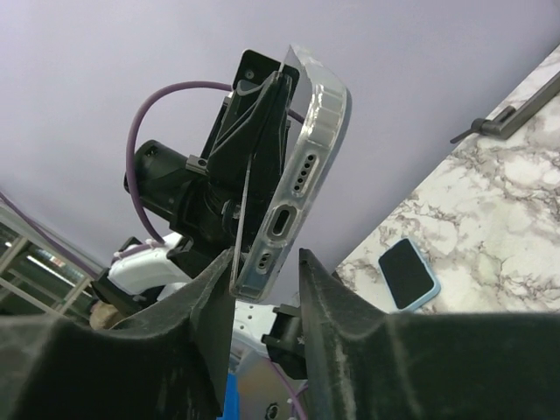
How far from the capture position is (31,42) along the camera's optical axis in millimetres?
601

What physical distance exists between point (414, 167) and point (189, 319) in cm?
75.5

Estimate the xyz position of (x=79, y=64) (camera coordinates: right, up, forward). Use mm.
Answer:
(-372, 271, 619)

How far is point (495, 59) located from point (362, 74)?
0.950 feet

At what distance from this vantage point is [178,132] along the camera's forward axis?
672 millimetres

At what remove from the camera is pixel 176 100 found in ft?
2.148

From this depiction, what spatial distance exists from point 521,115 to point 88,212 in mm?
838

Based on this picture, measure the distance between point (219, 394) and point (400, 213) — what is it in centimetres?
66.9

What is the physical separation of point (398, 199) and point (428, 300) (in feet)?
1.023

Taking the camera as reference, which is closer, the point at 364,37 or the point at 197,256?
the point at 197,256

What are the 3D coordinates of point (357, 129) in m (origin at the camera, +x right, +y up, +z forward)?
(0.156, 0.173, 0.717)

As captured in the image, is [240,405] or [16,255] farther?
[16,255]

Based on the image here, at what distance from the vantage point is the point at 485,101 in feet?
2.396

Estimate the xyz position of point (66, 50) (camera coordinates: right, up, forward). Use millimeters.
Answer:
(-389, 293, 611)

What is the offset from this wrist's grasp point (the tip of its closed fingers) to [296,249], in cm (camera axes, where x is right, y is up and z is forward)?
(3.6, -6.6, 63.8)

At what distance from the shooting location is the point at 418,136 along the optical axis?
2.414 feet

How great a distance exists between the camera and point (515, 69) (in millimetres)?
720

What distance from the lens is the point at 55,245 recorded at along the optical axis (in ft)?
2.227

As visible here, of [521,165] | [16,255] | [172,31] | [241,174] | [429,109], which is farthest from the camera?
[16,255]

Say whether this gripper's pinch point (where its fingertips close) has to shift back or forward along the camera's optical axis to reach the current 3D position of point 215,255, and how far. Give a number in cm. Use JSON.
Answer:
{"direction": "forward", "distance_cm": 19.9}

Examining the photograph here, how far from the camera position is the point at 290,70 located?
18.3 centimetres

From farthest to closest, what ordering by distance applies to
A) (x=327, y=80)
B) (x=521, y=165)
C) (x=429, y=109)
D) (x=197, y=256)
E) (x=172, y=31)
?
(x=429, y=109) > (x=172, y=31) > (x=521, y=165) > (x=197, y=256) > (x=327, y=80)

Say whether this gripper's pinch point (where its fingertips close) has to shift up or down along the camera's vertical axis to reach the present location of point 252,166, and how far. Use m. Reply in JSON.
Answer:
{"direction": "up", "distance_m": 0.048}

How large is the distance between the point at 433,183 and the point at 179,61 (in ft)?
1.797

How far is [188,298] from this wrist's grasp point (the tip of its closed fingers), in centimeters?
6.1

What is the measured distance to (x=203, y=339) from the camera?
82 millimetres

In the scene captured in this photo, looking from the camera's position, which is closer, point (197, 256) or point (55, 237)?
point (197, 256)
